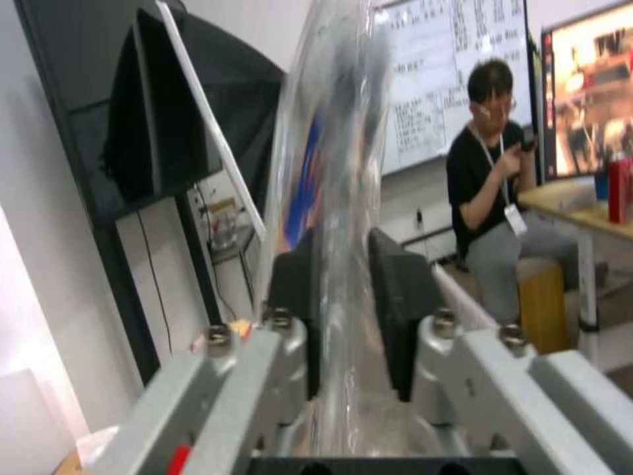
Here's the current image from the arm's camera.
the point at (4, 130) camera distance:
0.69 m
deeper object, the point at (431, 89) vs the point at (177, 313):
The point at (431, 89)
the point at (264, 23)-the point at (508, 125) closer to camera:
The point at (508, 125)
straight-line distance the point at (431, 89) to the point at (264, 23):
1.32 m
